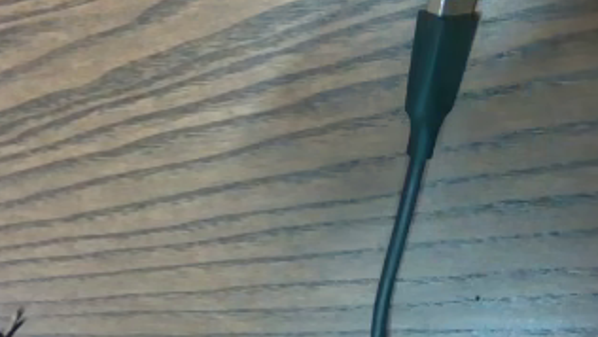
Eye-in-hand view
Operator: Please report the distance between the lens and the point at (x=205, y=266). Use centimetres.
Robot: 19.9 cm.
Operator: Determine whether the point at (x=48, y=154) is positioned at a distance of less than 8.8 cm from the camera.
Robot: No.
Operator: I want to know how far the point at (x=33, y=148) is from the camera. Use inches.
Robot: 8.3 in.
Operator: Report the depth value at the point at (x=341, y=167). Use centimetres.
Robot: 17.0 cm.
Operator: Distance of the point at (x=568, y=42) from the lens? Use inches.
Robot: 5.4 in.
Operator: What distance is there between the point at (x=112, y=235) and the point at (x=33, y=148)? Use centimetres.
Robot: 4.0 cm.
